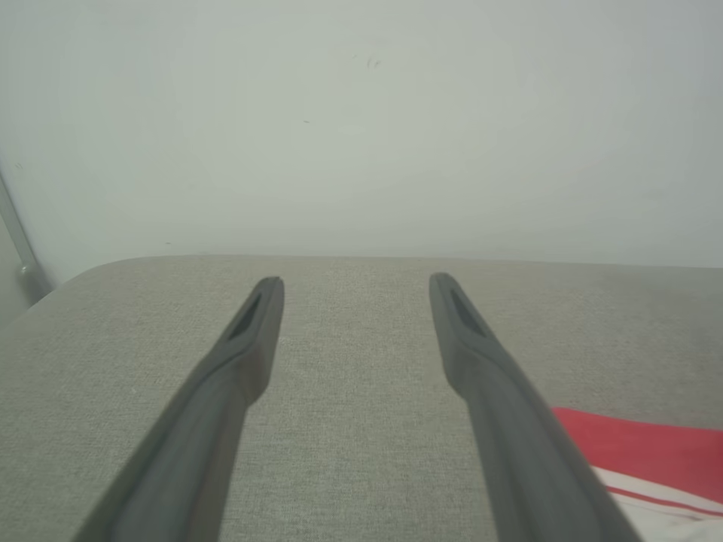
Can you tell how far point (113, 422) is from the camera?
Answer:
11.0 inches.
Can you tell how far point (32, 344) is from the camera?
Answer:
14.4 inches.
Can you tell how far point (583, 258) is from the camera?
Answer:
28.7 inches.
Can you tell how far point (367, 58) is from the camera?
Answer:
22.3 inches.
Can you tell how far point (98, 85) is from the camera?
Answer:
23.3 inches.
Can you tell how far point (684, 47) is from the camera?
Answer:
21.6 inches.
